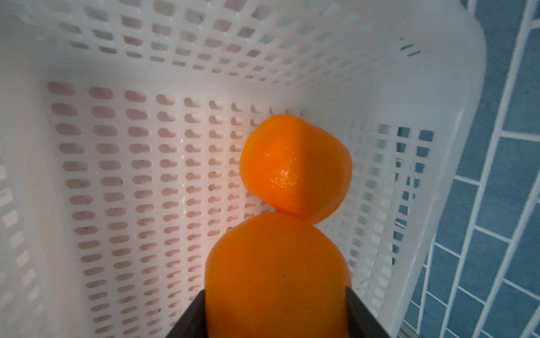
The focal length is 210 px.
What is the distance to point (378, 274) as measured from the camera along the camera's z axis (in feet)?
0.603

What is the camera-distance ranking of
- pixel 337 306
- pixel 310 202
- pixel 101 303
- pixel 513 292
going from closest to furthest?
pixel 337 306 → pixel 310 202 → pixel 101 303 → pixel 513 292

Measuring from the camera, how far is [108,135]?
131 mm

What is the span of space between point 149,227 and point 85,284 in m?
0.053

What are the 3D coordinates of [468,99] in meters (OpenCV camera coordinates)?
(0.117, -0.038, 0.126)

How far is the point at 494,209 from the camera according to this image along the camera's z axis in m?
0.255

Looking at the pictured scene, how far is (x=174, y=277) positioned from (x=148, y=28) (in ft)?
0.559

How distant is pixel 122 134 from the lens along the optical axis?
135mm

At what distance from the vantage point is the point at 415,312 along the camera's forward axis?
16.64 inches

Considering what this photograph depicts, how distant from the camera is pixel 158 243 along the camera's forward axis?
0.163m

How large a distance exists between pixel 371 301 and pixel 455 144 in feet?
0.468

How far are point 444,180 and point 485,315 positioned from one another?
0.325m

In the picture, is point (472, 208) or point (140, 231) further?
point (472, 208)

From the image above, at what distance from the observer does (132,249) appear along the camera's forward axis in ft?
0.508

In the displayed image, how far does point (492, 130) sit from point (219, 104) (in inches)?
11.50

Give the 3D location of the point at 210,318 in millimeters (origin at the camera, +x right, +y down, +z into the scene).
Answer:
(-24, 56, 84)

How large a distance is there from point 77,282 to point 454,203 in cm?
41.3

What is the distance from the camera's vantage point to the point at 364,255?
189mm

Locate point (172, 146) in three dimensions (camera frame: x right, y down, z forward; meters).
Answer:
(-0.071, -0.015, 0.154)

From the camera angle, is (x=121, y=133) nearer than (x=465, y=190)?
Yes

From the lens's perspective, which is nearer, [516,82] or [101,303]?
[101,303]

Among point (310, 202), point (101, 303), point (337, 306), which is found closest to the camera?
point (337, 306)

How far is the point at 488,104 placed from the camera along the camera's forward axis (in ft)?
0.755
